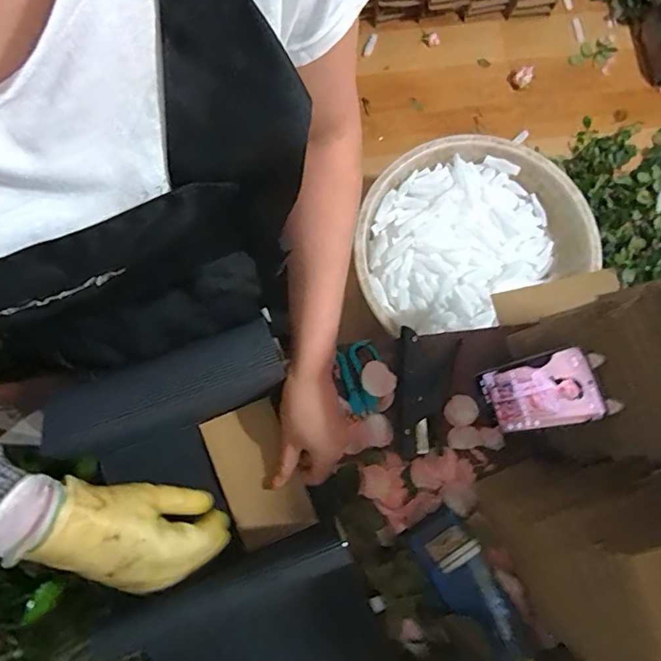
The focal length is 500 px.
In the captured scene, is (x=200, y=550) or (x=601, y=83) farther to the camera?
(x=601, y=83)

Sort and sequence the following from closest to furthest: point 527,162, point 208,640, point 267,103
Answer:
point 267,103 → point 208,640 → point 527,162

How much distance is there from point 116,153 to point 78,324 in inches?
8.68

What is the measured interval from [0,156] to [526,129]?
1722mm

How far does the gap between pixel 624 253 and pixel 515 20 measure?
894mm

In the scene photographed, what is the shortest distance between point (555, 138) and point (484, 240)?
700 millimetres

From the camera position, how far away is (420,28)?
1690 millimetres

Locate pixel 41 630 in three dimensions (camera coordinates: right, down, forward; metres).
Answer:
(-0.312, 0.324, 0.535)

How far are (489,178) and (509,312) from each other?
0.509 meters

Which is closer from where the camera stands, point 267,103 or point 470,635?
point 267,103

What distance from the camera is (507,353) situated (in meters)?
0.630

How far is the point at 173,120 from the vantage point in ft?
0.725

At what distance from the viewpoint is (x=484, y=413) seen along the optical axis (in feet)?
1.957

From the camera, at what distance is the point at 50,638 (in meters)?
0.525

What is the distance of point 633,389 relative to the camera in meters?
0.433

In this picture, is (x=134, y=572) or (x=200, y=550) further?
(x=200, y=550)

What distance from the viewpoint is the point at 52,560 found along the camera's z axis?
14.47 inches

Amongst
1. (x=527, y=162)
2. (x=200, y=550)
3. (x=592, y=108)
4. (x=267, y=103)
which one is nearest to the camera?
(x=267, y=103)

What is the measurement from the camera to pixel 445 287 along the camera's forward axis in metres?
1.188

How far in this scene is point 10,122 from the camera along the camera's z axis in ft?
0.645

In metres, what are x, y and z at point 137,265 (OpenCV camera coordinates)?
(-0.117, -0.039, 0.299)

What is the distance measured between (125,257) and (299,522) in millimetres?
351

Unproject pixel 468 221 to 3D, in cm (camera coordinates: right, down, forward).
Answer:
(33.4, -26.5, 119.9)
